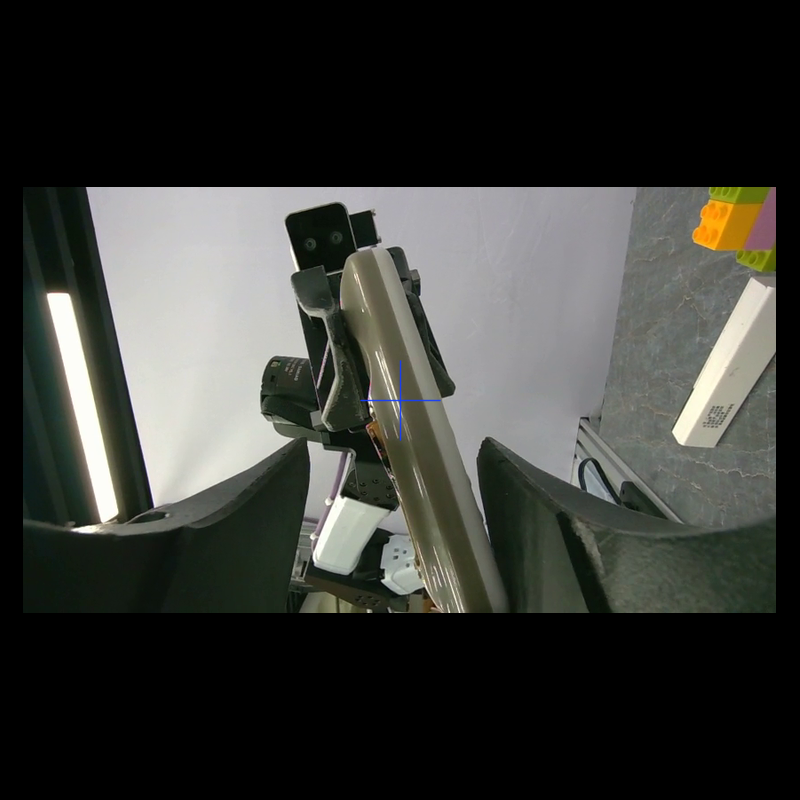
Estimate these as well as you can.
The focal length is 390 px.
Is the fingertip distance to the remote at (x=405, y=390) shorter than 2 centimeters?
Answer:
nope
